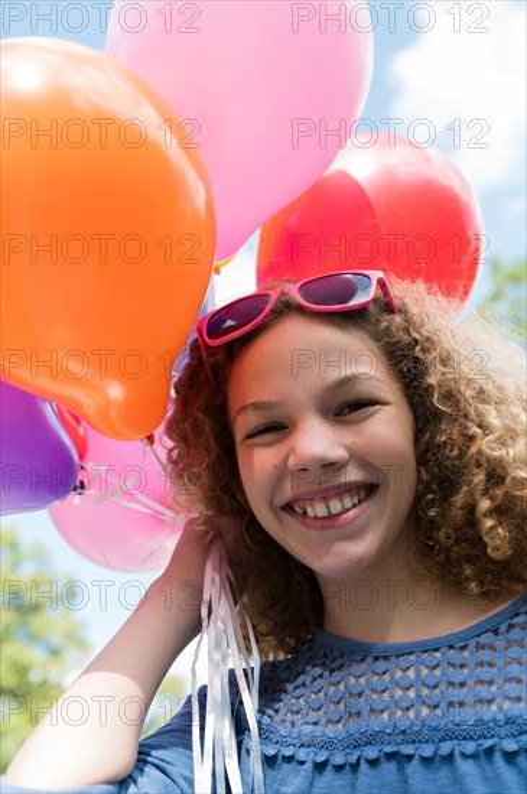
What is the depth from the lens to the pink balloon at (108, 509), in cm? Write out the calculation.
Opposite edges: (116, 441), (116, 571)
True span across the view ~ 9.6 cm
Span in the image = 571 - 441 = 130 px
Focal length ~ 1700 px
Depth = focal length * true span / span in the image = 1700 * 9.6 / 130 = 125.5 cm
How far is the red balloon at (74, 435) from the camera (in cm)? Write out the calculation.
Opposite edges: (56, 405), (83, 461)
True span across the view ~ 4.3 cm
Span in the image = sqrt((83 - 56)**2 + (461 - 405)**2) = 62 px
Depth = focal length * true span / span in the image = 1700 * 4.3 / 62 = 117.9 cm
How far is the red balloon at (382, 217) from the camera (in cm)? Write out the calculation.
Opposite edges: (259, 231), (481, 231)
True span across the view ~ 15.4 cm
Span in the image = 481 - 259 = 222 px
Depth = focal length * true span / span in the image = 1700 * 15.4 / 222 = 117.9 cm
